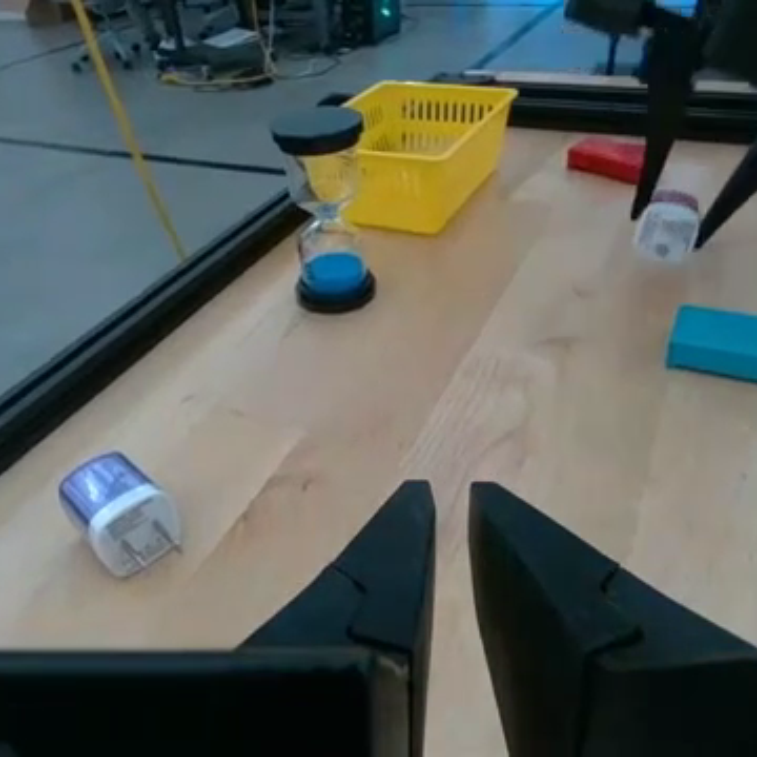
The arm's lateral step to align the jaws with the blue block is 15.3 cm right.
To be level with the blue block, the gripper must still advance 19.3 cm.
